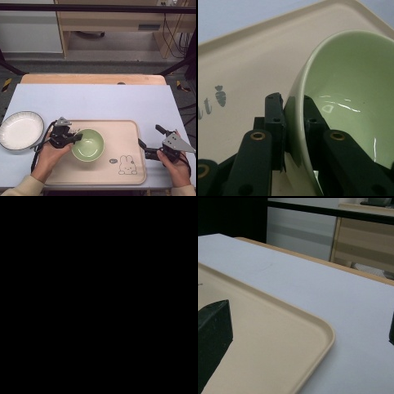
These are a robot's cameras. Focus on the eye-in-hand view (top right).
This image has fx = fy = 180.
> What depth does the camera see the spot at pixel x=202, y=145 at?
11.8 cm
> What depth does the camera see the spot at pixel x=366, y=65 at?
12.7 cm
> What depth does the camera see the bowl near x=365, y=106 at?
14.8 cm
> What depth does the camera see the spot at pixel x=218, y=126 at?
12.9 cm
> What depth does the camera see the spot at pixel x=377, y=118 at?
14.5 cm
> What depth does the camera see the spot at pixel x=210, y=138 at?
12.3 cm
